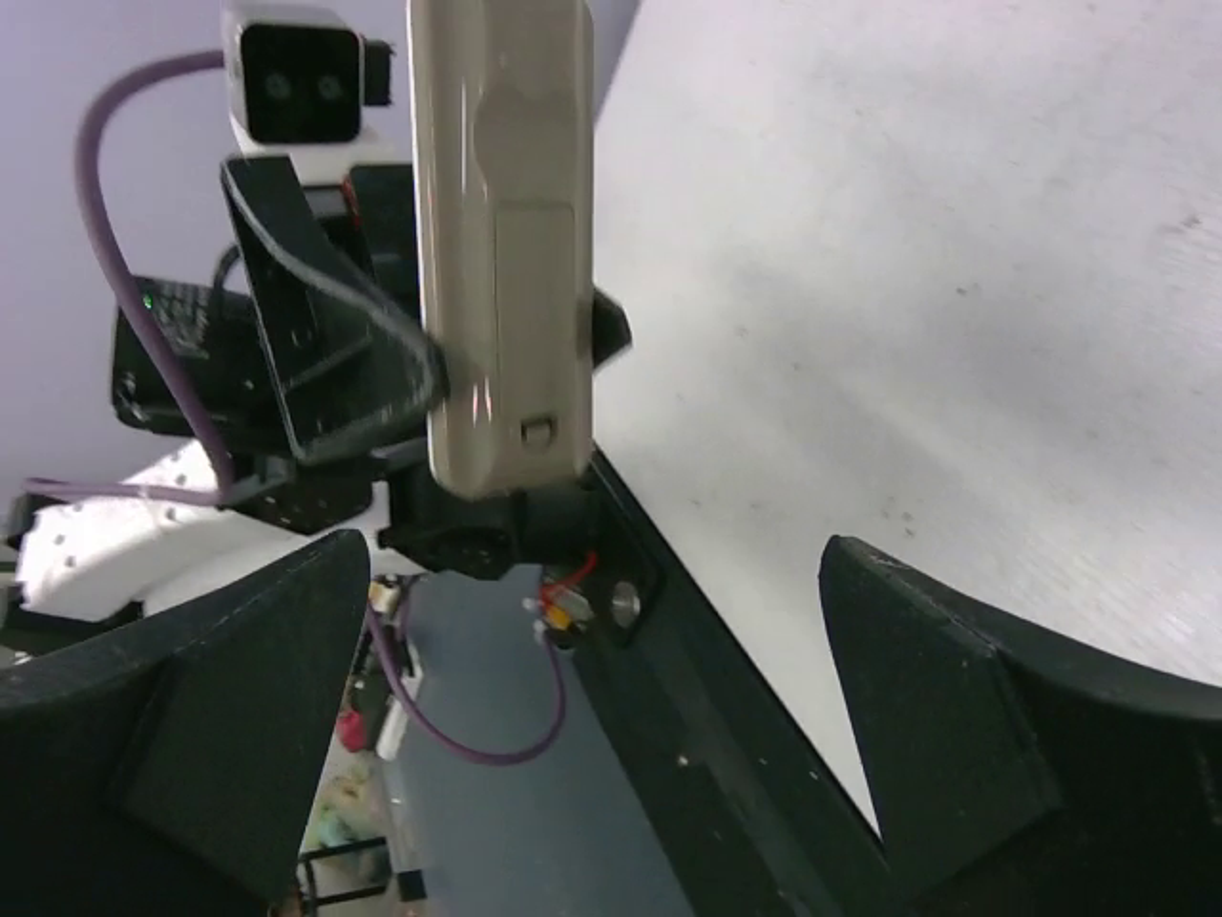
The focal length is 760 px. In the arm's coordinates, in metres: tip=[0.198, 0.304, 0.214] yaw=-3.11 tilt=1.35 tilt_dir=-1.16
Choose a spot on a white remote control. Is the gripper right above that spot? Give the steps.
White remote control: at (503, 75)
Where the gripper would land: (1120, 598)
Error right in the picture ≈ -0.016 m
Error up in the picture ≈ 0.119 m
Picture right, in the arm's axes = (cos(yaw), sin(yaw)) = (cos(-3.11), sin(-3.11)) = (-1.000, -0.032)
Picture up, in the arm's axes = (-sin(yaw), cos(yaw)) = (0.032, -1.000)
Move = error right × picture right + error up × picture up = -0.016 × (-1.000, -0.032) + 0.119 × (0.032, -1.000) = (0.020, -0.118) m
Goal = tip + move = (0.198, 0.304) + (0.020, -0.118) = (0.218, 0.186) m
Distance to move = √(0.020² + (-0.118)²) = 0.120 m
Lined up (within 0.02 m)? 0.120 ≥ 0.02, so no
